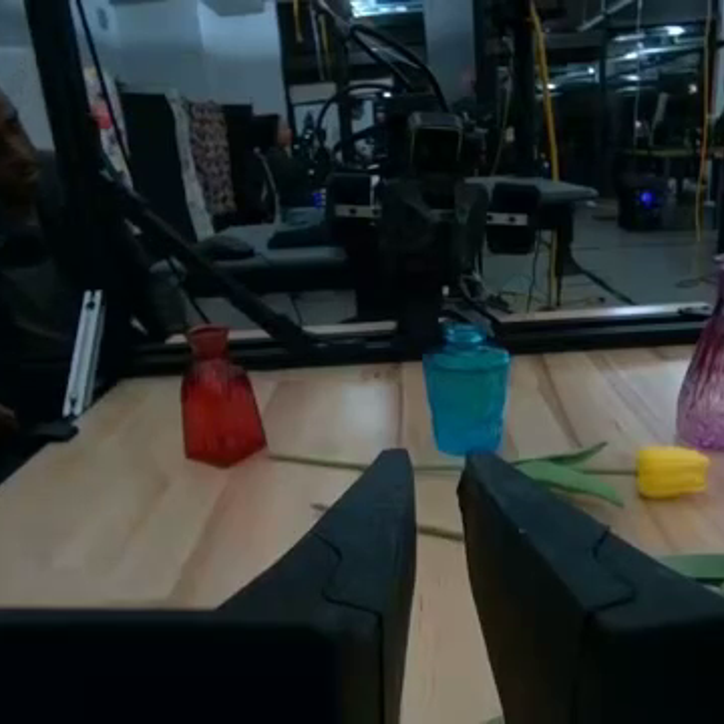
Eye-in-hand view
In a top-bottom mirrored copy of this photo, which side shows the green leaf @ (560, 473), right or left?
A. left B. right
B. right
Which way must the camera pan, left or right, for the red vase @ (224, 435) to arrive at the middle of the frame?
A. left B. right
A. left
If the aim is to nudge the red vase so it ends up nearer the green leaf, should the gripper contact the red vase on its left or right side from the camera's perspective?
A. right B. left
B. left
